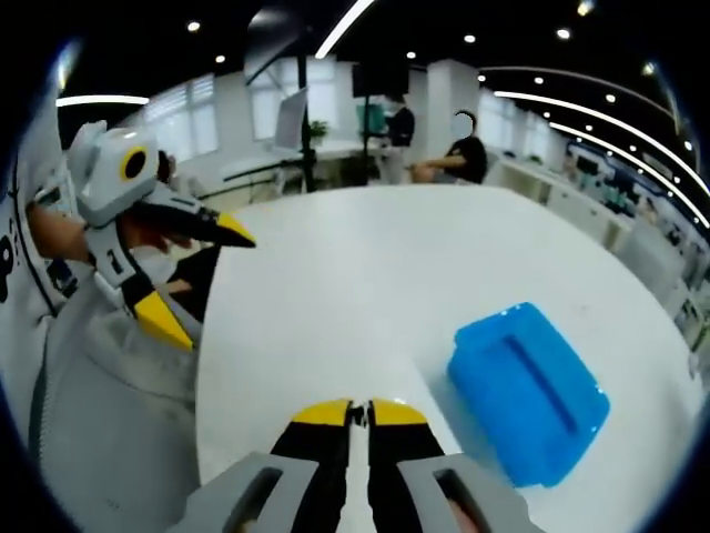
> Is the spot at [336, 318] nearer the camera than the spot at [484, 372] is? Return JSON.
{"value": false}
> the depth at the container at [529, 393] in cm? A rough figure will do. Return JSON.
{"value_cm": 18}
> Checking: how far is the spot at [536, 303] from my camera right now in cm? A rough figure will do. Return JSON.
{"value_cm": 29}
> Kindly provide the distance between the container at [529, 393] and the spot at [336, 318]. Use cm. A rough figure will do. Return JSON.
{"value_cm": 24}
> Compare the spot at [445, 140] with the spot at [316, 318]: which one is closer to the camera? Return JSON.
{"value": "spot at [316, 318]"}
